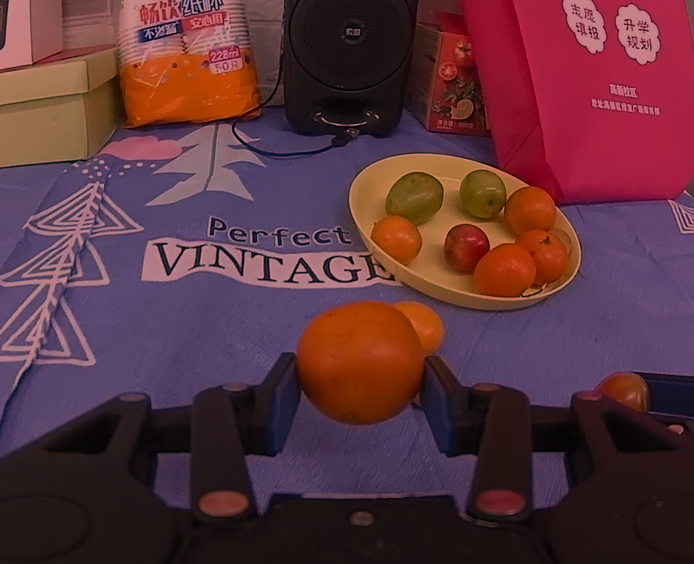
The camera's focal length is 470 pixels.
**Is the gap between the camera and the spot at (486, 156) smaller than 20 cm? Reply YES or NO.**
NO

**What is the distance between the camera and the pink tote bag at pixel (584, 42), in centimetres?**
38.9 cm

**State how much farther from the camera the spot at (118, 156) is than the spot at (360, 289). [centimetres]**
9.5 cm

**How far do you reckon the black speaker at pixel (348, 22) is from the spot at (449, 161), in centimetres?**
16.4 cm

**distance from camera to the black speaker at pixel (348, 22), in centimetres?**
39.7 cm

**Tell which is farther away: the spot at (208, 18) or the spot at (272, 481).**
the spot at (208, 18)

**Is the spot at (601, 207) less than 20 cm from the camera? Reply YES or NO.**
NO

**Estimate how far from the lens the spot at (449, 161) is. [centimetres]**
41.6 cm

